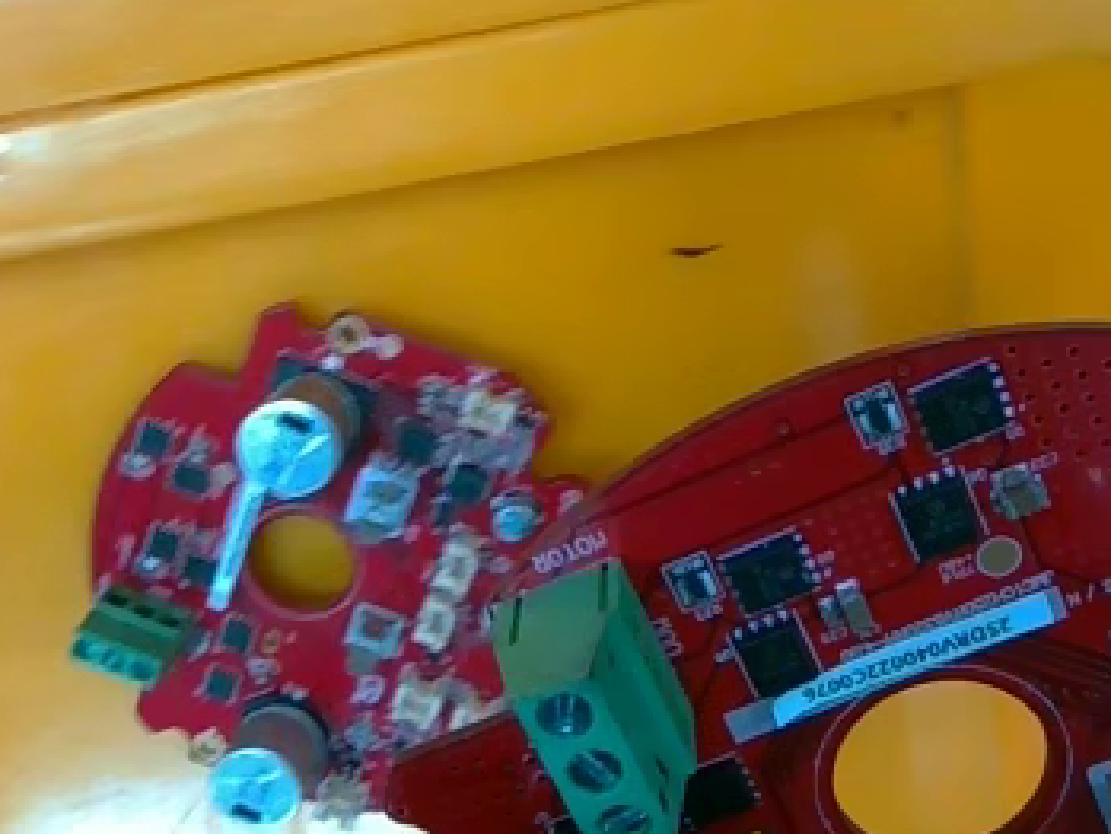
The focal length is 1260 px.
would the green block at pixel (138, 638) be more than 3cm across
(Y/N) N
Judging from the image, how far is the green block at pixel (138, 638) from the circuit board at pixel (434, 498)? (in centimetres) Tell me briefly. 6cm or so.
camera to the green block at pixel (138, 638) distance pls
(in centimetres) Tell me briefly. 21cm, roughly.
